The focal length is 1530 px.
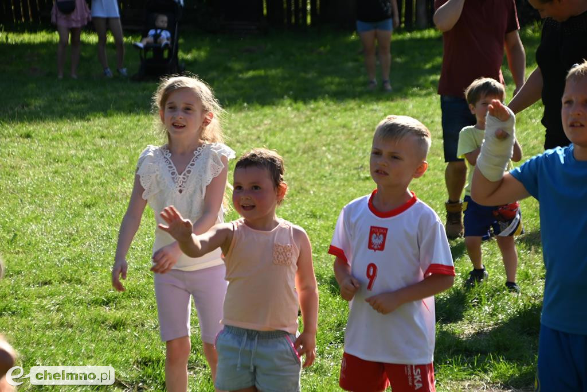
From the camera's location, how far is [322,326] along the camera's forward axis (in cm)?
937

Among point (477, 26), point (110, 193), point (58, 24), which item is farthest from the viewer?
point (58, 24)

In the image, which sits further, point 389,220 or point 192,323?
point 192,323

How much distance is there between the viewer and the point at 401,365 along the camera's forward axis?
592 centimetres

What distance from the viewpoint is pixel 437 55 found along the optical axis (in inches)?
1193

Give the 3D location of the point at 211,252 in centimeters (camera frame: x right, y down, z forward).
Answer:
(-39, 27, 726)

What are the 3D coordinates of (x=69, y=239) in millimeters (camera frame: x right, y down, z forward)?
(-1844, 359, 12562)

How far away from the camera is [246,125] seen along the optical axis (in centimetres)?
2042

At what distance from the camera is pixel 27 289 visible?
10414 mm

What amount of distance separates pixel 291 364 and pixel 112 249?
20.3 feet

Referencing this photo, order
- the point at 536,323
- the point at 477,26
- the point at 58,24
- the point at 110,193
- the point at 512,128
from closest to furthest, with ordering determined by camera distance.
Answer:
the point at 512,128 < the point at 536,323 < the point at 477,26 < the point at 110,193 < the point at 58,24

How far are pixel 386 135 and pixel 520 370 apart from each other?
2609 mm

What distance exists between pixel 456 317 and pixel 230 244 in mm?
3689

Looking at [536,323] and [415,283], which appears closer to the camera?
[415,283]

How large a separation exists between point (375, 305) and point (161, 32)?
747 inches

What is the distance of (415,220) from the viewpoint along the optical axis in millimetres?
5914

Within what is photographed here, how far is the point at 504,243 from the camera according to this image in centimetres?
1023

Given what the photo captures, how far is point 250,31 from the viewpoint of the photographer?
1422 inches

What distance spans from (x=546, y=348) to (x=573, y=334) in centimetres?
15

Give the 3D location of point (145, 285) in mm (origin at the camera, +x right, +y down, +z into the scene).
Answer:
(-1039, 627, 10695)

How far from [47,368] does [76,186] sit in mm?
7475

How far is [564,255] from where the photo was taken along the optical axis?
534 cm

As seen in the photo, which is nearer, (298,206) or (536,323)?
(536,323)
